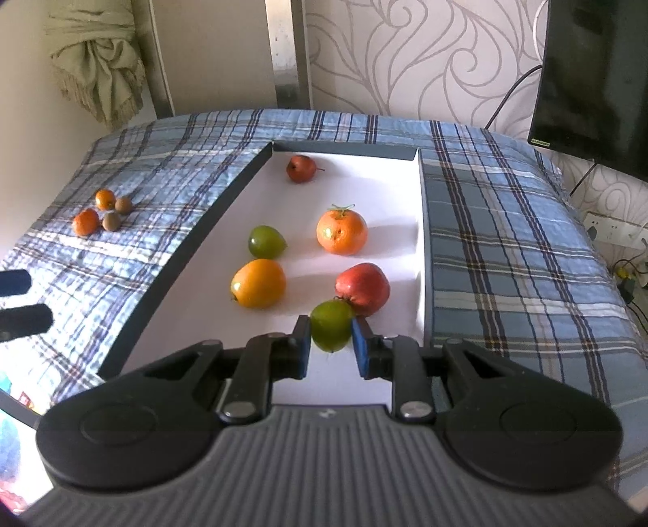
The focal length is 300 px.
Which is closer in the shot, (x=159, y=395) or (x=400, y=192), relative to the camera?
(x=159, y=395)

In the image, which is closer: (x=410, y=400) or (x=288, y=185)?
(x=410, y=400)

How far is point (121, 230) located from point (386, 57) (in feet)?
1.802

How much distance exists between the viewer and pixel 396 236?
0.853ft

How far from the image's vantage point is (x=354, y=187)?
319 mm

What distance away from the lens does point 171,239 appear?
11.12 inches

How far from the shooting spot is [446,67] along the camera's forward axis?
0.485 m

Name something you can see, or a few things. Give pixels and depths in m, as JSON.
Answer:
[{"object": "orange-yellow fruit", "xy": [258, 283], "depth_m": 0.192}, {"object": "green fruit", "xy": [332, 329], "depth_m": 0.134}, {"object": "white tray", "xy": [397, 170], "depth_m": 0.319}, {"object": "small dark red fruit", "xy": [301, 168], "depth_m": 0.323}, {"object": "red apple", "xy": [363, 287], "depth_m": 0.184}, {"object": "tangerine", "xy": [341, 232], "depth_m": 0.226}]

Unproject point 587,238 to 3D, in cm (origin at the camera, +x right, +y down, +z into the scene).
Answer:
(30.8, -1.3, 25.8)

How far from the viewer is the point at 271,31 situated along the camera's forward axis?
452mm

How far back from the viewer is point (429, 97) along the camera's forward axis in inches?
21.22

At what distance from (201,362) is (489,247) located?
0.837ft

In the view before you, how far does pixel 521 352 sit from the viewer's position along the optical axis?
0.166 m

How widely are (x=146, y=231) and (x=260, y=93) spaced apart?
15.96 inches

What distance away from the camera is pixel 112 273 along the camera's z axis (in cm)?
25.1

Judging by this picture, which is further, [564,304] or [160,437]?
[564,304]

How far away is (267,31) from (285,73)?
0.098 metres

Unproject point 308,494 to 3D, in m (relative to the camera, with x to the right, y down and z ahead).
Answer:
(-0.003, 0.038, 0.035)
